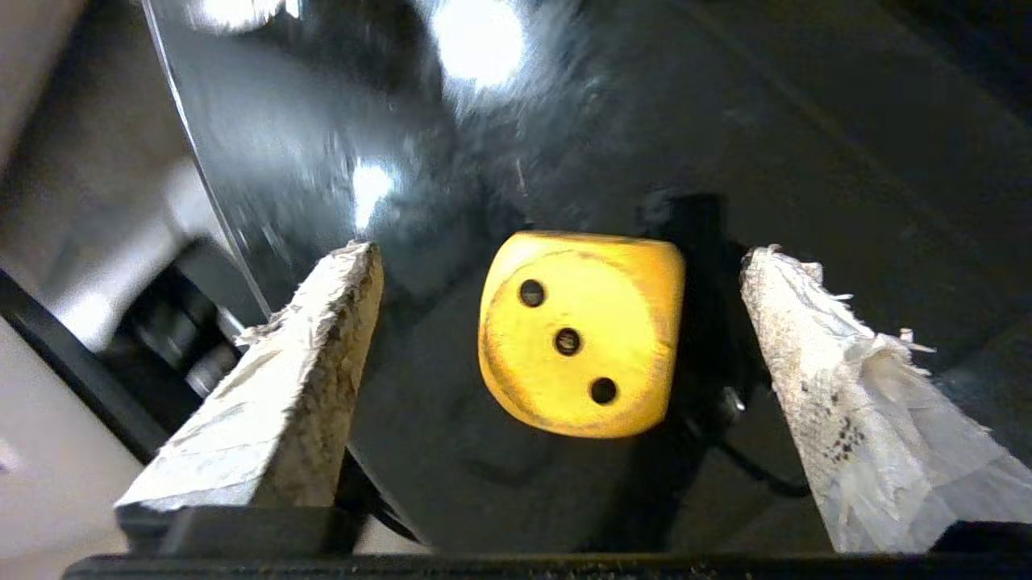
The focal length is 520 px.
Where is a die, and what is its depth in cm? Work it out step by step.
Position in the image: (581, 333)
Edges: (567, 436), (589, 233)
Span in pixels = √((589 - 567)² + (436 - 233)²) = 204 px
Real span ≈ 5.0 cm
Depth = focal length × real span / span in pixels = 520 × 5.0 / 204 = 12.7 cm
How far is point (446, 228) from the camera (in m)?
0.192
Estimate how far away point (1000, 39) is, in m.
0.138
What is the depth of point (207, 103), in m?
0.219
